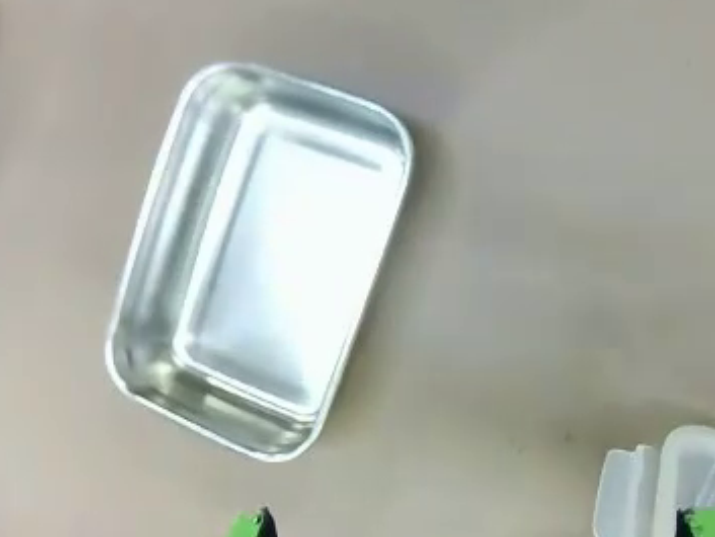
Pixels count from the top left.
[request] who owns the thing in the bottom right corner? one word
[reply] Unknown
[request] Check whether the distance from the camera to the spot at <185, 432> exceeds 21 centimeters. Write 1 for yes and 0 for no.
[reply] 1
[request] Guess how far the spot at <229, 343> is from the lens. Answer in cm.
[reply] about 42.2 centimeters
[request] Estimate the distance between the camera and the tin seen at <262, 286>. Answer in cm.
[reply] about 41.6 centimeters
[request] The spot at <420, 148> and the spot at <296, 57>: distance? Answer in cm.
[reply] about 9.1 centimeters
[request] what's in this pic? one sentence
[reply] An empty shiny metal tray with rounded corners sits on a plain beige-grey surface, with part of a white container showing at the bottom right.
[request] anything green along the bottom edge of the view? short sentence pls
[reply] Yes, there are green bits at the bottom edge.
